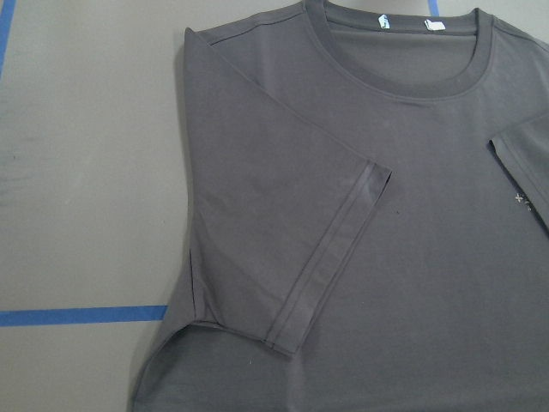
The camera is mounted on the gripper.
how far away is the spot at (410, 374) from the spot at (388, 186)
Use cm.
14.7 centimeters
In this picture, how far from the camera is the spot at (307, 63), in cm?
36.8 centimeters
Find the depth of the spot at (417, 181). Use cm.
34.5 centimeters
